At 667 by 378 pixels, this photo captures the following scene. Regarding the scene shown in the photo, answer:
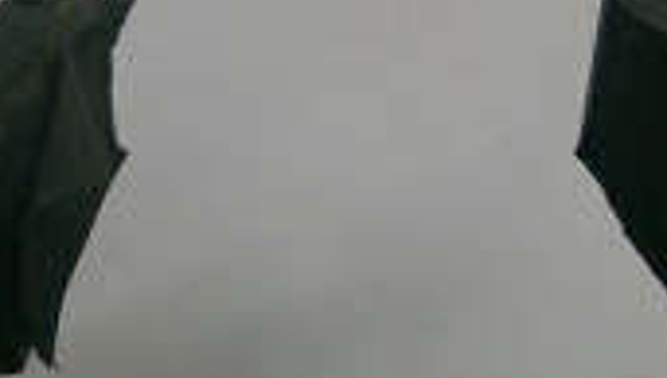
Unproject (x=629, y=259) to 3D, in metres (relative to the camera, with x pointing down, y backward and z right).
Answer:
(0.013, -0.171, 0.058)

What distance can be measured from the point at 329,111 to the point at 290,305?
0.047 meters

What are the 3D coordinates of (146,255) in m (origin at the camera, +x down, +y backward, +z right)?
(0.012, -0.152, -0.034)

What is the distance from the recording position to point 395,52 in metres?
0.195

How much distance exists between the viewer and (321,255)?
0.521 feet

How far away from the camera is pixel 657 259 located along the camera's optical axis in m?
0.100

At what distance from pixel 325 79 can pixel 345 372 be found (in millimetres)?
68

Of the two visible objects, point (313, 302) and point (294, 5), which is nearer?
point (313, 302)

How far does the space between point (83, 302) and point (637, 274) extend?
0.104 metres

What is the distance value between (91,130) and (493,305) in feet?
0.292

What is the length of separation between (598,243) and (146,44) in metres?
0.103

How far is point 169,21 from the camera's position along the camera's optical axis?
0.616ft

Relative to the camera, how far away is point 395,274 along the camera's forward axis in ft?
0.522

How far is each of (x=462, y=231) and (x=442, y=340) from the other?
0.024m

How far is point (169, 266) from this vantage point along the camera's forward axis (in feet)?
0.497

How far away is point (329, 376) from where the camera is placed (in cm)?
14.5

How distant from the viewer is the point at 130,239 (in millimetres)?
153

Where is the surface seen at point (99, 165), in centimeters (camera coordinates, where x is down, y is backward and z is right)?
(-0.3, -10.1, -2.8)

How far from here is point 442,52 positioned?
0.649 feet
